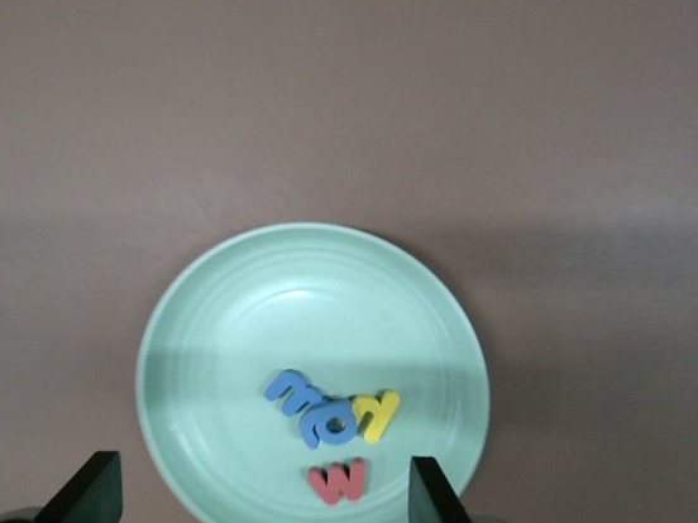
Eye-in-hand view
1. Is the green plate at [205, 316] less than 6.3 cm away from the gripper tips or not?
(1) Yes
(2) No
2
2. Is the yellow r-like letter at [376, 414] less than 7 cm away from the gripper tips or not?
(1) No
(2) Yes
1
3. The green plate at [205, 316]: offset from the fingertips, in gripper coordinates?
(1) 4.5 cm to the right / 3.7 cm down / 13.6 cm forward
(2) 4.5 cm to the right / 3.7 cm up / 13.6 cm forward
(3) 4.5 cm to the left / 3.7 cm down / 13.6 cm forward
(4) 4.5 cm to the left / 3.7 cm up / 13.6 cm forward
4
